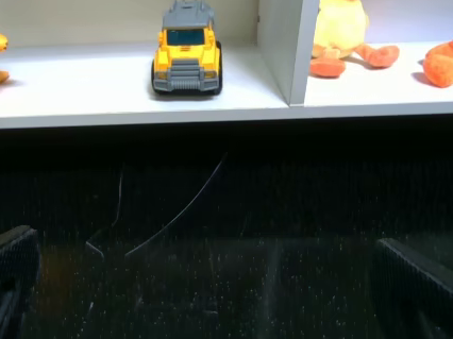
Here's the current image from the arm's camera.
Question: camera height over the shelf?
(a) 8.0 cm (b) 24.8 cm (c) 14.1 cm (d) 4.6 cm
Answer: c

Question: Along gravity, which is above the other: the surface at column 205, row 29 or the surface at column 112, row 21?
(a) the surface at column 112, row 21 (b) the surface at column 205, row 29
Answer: b

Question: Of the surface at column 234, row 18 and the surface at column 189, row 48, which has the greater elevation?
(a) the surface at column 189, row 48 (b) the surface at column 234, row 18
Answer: a

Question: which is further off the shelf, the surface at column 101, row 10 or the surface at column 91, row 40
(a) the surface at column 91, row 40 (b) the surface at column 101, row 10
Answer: b

